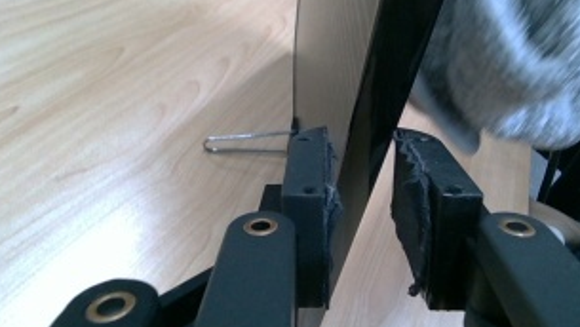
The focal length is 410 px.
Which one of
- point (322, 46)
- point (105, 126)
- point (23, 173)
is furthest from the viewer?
point (105, 126)

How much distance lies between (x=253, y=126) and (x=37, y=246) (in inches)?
7.02

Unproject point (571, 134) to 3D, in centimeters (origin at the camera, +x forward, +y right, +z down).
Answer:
(18.6, 13.4, -1.4)

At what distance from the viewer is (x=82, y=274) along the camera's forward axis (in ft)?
0.793

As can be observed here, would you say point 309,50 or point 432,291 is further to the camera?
point 309,50

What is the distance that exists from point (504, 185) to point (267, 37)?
31.1 cm

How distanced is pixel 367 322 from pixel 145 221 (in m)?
0.166

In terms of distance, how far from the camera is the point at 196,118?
1.113ft

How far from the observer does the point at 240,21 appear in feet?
1.437

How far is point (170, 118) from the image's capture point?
32.9cm

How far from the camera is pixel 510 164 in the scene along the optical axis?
0.479 meters

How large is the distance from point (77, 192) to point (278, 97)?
19.1 centimetres

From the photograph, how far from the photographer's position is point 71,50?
0.332 m

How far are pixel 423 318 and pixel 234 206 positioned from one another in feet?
0.542

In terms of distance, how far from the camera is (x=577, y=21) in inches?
4.21

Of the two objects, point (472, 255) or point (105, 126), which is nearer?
point (472, 255)

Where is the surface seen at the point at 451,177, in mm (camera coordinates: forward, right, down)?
(83, 33, 3)

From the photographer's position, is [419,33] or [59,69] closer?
[419,33]

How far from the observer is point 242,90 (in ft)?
1.239

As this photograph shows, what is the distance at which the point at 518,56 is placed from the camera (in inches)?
4.58

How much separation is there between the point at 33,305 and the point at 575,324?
250 millimetres

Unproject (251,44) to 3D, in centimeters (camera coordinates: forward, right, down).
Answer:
(42.3, -3.8, -12.1)

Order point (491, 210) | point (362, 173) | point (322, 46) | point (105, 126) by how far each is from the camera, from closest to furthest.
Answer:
point (362, 173)
point (322, 46)
point (105, 126)
point (491, 210)
